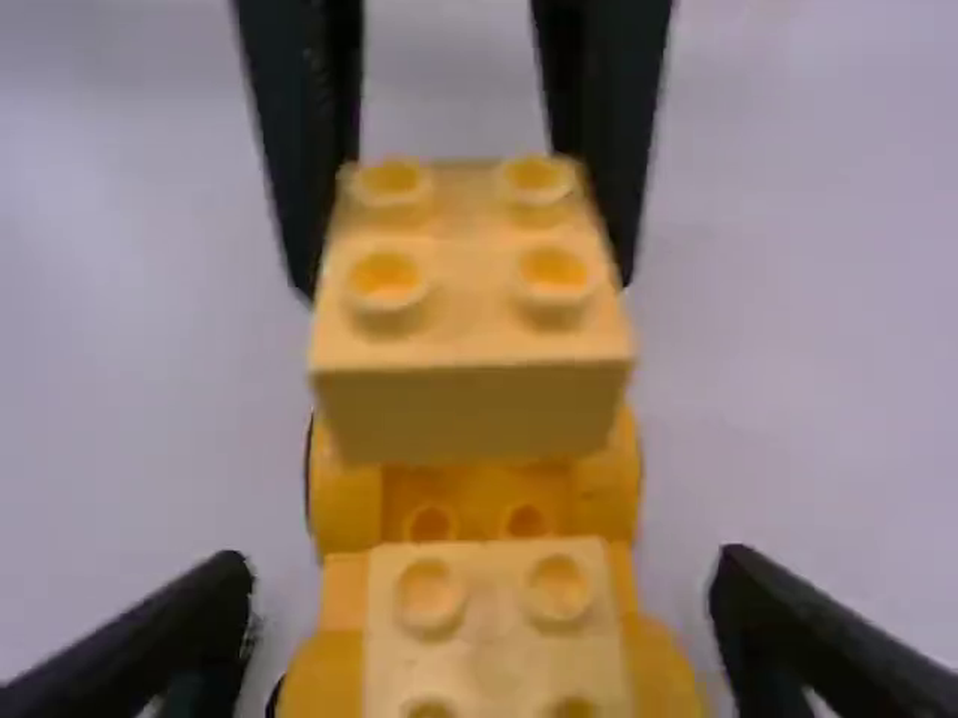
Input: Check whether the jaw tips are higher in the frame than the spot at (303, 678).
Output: yes
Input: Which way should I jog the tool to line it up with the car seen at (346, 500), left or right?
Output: left
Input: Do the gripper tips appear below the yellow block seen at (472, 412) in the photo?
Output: yes
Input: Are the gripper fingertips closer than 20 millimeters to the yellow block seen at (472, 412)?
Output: no
